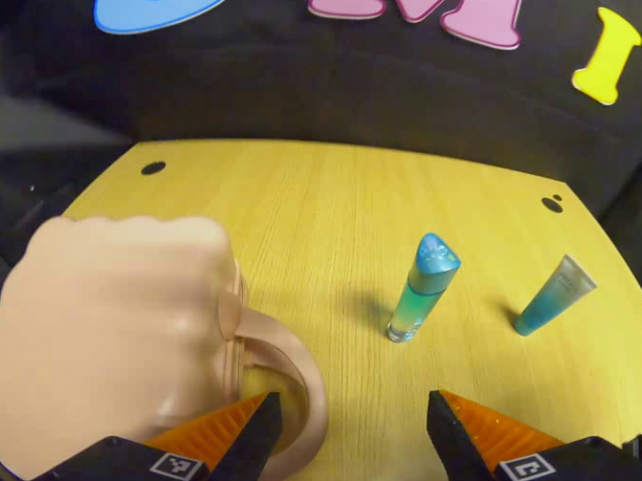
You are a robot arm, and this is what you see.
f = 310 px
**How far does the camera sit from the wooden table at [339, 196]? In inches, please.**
About 20.4 in.

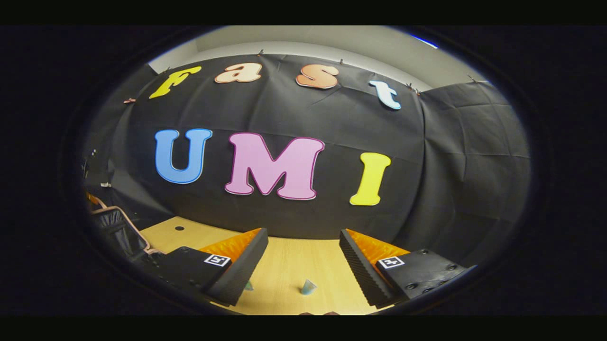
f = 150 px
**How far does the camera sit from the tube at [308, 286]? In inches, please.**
About 10.5 in.

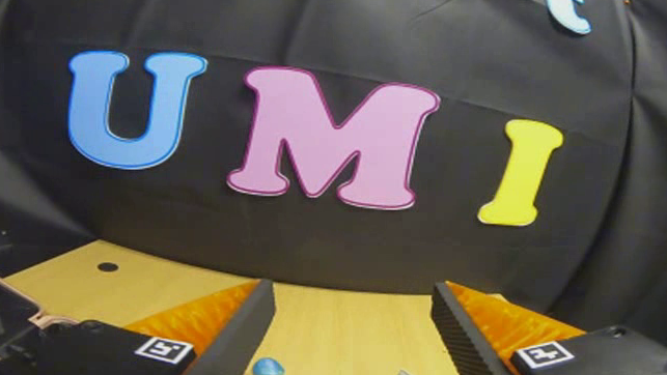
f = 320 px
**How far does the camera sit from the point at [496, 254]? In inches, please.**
About 27.2 in.

